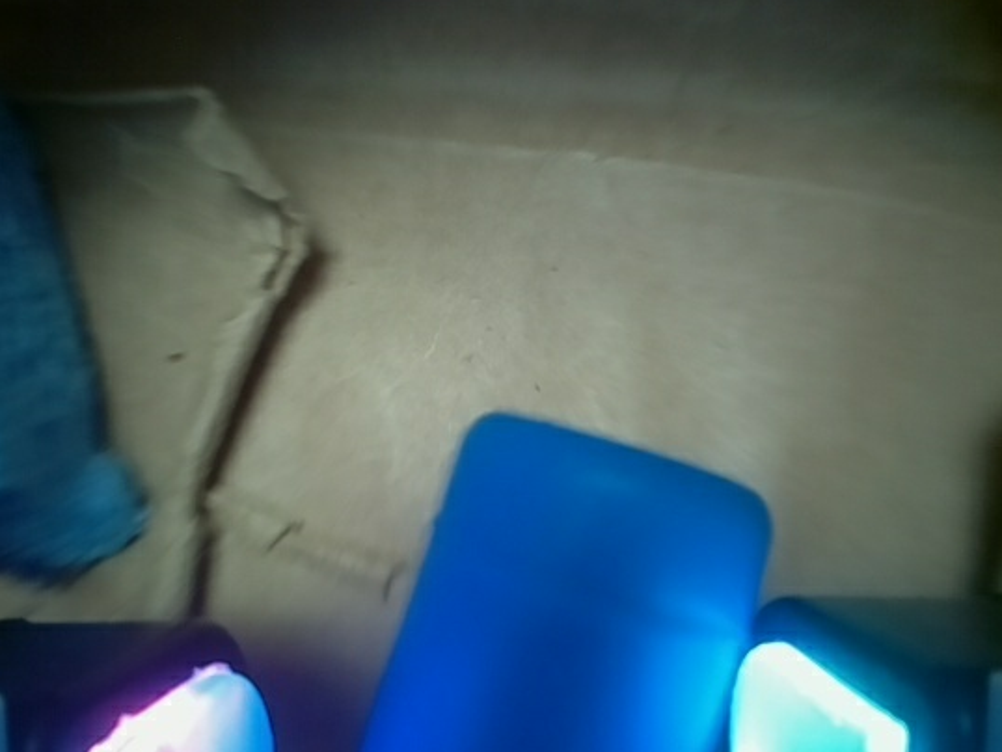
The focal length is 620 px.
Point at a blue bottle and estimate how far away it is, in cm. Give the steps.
Position in the image: (546, 717)
Edges: (399, 640), (713, 739)
Size in pixels = sqrt((713 - 399)^2 + (739 - 640)^2) = 329 px
True size ≈ 3.0 cm
Distance = focal length * true size / size in pixels = 620 * 3.0 / 329 = 5.7 cm
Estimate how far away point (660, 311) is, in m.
0.085
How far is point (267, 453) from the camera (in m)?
0.085
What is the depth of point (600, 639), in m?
0.055
